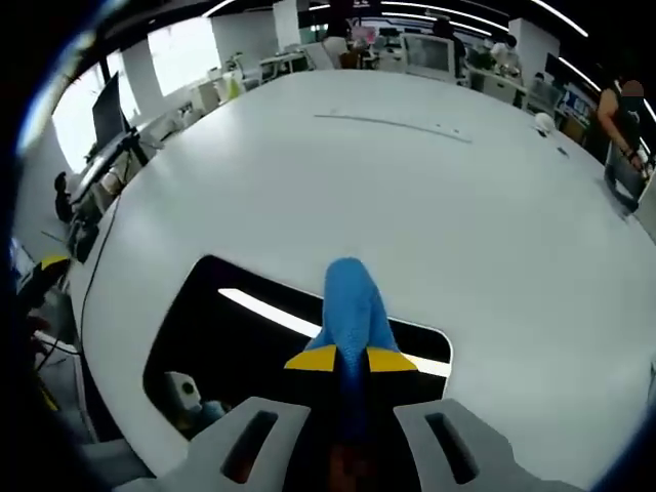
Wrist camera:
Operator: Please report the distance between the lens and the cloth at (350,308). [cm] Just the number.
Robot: 12.0
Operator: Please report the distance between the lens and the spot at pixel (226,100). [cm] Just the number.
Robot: 303.6
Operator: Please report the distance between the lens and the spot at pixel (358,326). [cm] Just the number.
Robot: 11.3
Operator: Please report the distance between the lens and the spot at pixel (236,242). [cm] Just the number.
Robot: 19.1
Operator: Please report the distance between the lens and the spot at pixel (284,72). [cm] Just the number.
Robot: 260.0
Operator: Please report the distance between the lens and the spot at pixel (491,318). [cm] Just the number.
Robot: 13.4
